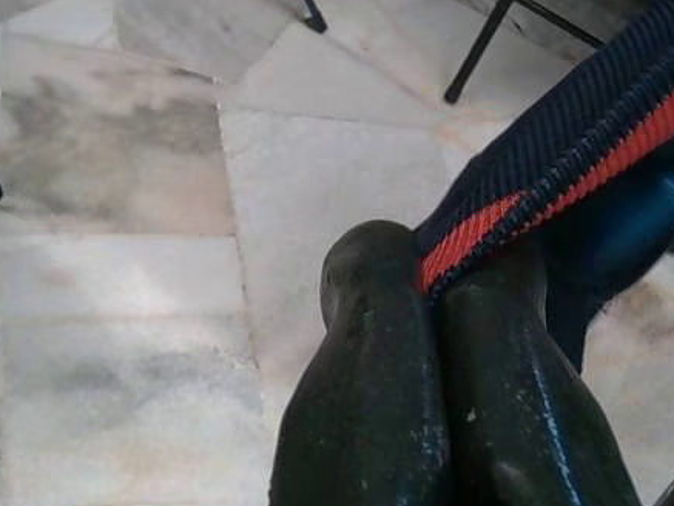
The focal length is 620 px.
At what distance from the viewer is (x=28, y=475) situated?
0.662 meters

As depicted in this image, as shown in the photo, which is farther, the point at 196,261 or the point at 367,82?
the point at 367,82

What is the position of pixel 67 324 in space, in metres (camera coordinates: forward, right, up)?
(0.744, -0.315, -0.083)

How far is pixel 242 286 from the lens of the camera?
0.791 m

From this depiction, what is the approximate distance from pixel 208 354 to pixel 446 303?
70.4 centimetres

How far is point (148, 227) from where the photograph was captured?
0.820 meters

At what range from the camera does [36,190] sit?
0.830 meters

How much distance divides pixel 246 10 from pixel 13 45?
358 mm

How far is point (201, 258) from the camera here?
804 mm

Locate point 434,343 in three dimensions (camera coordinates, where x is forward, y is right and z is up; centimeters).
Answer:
(6.6, 1.0, -1.0)

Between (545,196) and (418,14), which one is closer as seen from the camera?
(545,196)

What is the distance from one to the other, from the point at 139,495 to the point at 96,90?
57.5 cm

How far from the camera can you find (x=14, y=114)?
0.887 m

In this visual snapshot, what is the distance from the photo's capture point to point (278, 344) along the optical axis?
75.8 centimetres

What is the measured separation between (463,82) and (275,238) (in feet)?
1.280

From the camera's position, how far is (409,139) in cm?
92.3

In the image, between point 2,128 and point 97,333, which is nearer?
point 97,333

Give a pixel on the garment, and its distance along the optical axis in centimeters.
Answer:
[648,110], 6.7 centimeters
